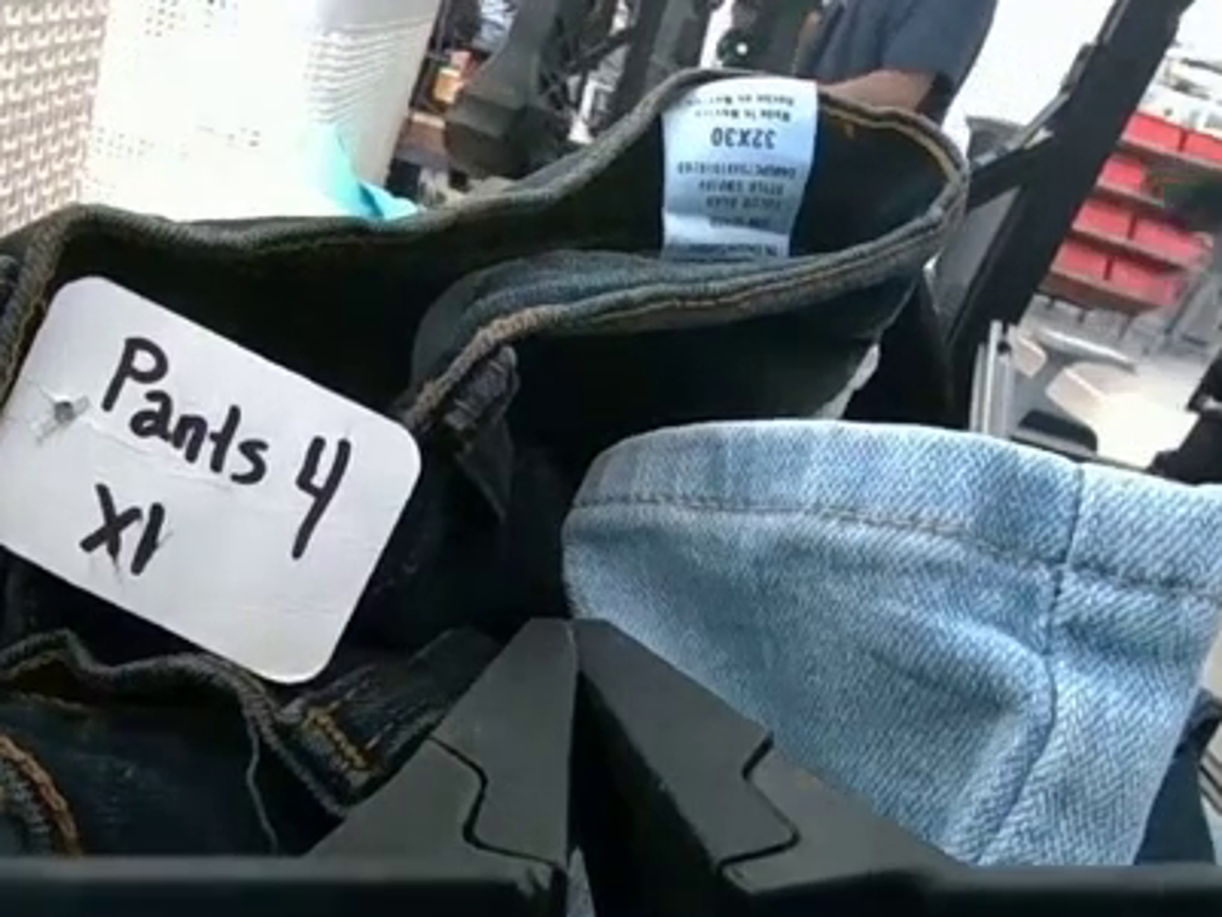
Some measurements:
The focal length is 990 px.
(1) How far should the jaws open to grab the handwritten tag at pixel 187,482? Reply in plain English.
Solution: 3.6 cm
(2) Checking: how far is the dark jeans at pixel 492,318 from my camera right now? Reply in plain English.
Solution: About 13.5 cm.
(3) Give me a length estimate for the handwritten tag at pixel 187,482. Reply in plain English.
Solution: I'd put the handwritten tag at pixel 187,482 at 5.1 cm.
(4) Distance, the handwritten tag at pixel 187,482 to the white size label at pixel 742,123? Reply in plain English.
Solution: roughly 13.3 cm
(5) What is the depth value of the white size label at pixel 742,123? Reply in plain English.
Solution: Around 19.4 cm.
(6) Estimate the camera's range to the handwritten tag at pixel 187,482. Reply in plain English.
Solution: It's roughly 12.5 cm from the lens.
